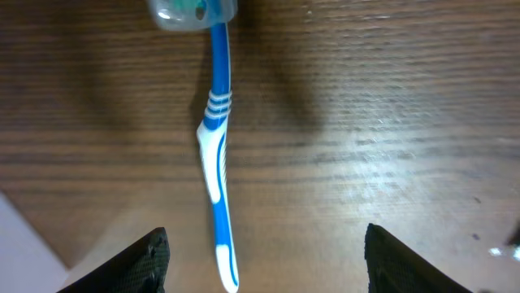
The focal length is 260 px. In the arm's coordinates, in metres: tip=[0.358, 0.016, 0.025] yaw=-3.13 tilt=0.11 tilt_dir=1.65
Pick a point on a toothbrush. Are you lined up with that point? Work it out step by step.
Toothbrush: at (212, 131)
Spot straight below the gripper: (257, 179)
Error right in the picture ~ -0.017 m
Error up in the picture ~ 0.031 m
Picture right, in the arm's axes = (cos(yaw), sin(yaw)) = (cos(-3.13), sin(-3.13)) = (-1.000, -0.012)
Picture up, in the arm's axes = (-sin(yaw), cos(yaw)) = (0.012, -1.000)
Move = error right * picture right + error up * picture up = -0.017 * (-1.000, -0.012) + 0.031 * (0.012, -1.000) = (0.017, -0.031) m
New position = tip + move = (0.358, 0.016) + (0.017, -0.031) = (0.375, -0.015) m
Distance to move = sqrt(0.017**2 + (-0.031)**2) = 0.035 m
Lined up (within 0.02 m)? 0.035 >= 0.02, so no
